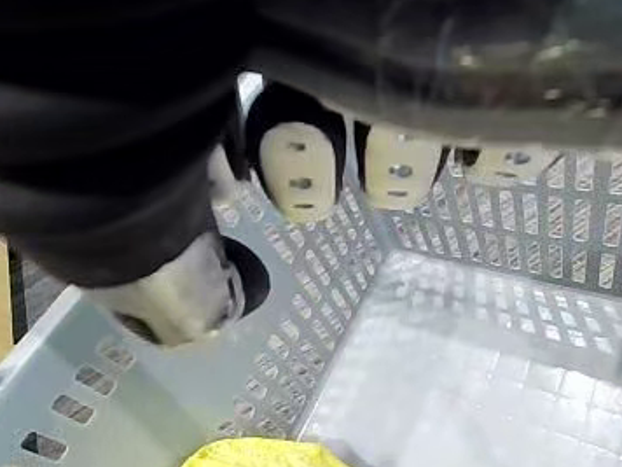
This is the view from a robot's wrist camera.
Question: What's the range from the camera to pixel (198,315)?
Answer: The depth is 3.9 inches.

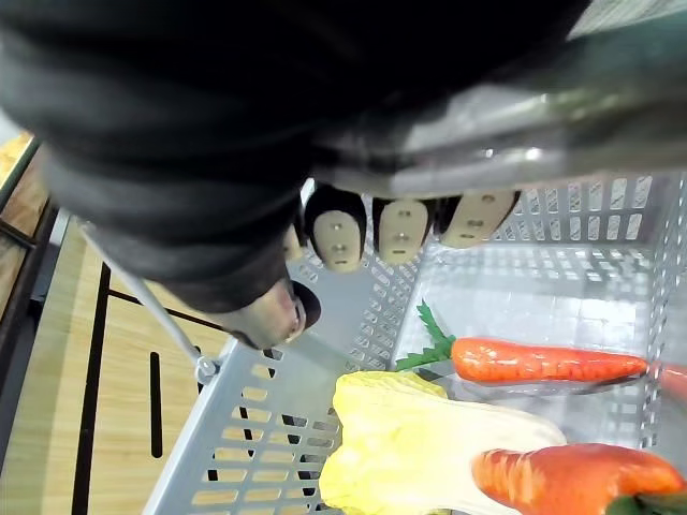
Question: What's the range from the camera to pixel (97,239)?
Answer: The depth is 2.5 inches.

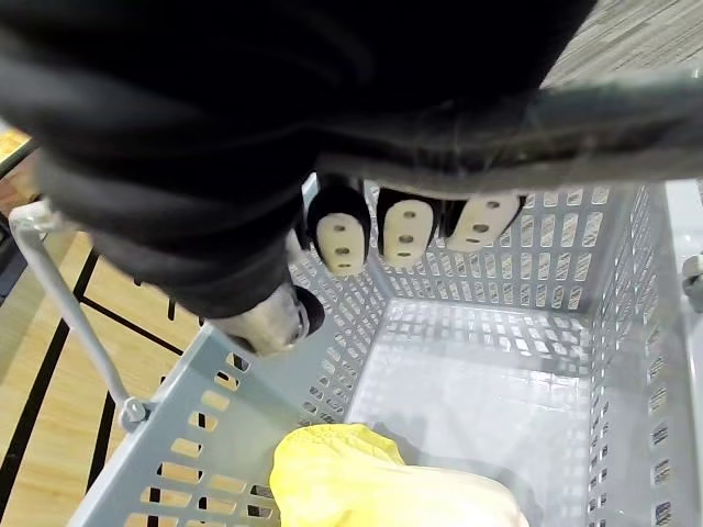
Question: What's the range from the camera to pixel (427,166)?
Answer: The depth is 2.4 inches.

